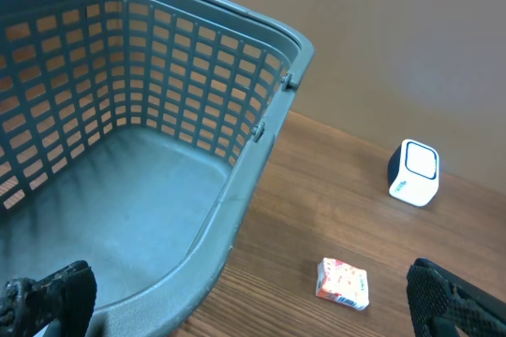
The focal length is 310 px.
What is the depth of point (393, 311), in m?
0.454
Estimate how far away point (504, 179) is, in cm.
76.8
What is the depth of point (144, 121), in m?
0.548
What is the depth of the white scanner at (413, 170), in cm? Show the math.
Physical size ≈ 14.3 cm
Edges: (413, 140), (413, 205)
Size in pixels = 205 - 140 = 65 px
Distance = focal length · physical size / size in pixels = 310 · 14.3 / 65 = 68.2 cm
